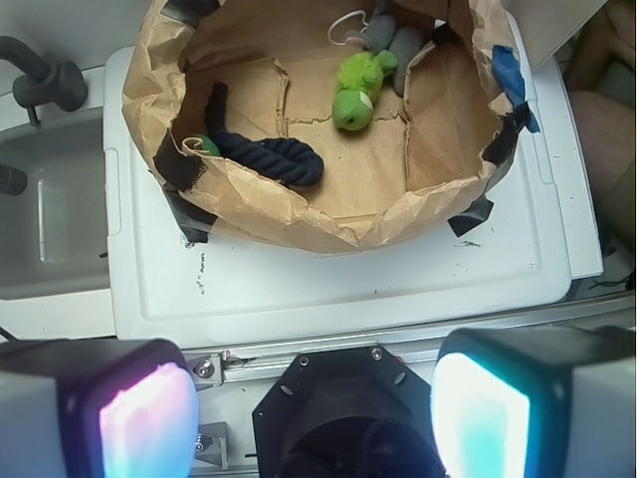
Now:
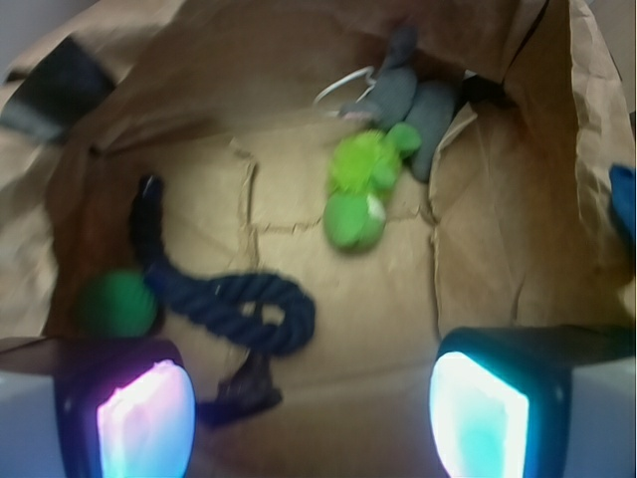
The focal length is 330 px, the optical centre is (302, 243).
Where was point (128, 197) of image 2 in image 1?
[204, 98]
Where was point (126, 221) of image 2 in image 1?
[202, 112]
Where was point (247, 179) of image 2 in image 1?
[283, 88]
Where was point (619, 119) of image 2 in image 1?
[497, 19]
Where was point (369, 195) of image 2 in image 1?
[361, 91]
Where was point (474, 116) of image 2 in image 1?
[433, 46]
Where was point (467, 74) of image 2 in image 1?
[436, 24]
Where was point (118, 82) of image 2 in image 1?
[221, 4]
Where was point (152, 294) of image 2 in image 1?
[219, 148]
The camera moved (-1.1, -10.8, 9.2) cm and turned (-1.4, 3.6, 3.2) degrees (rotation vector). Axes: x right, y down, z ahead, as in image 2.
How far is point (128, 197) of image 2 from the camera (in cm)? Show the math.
In image 1: (204, 98)
Lens distortion: small
Without the rotation = (204, 98) rotated by (1.4, -3.6, -3.2) degrees = (171, 91)
Shift in y = 91 - 197 = -106 px
Pixels from centre = 91 - 243 = -152 px
Depth = (focal length * move down - pixels from centre * move ahead) / shift = (330 * (-10.8) - (-152) * 9.2) / (-106) = (-3564 - (-1398.4)) / (-106) = -2165.6 / (-106) = 20.4 cm
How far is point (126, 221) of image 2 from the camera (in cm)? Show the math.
In image 1: (202, 112)
Lens distortion: small
Without the rotation = (202, 112) rotated by (1.4, -3.6, -3.2) degrees = (170, 106)
Shift in y = 106 - 221 = -115 px
Pixels from centre = 106 - 243 = -137 px
Depth = (focal length * move down - pixels from centre * move ahead) / shift = (330 * (-10.8) - (-137) * 9.2) / (-115) = (-3564 - (-1260.4)) / (-115) = -2303.6 / (-115) = 20.0 cm
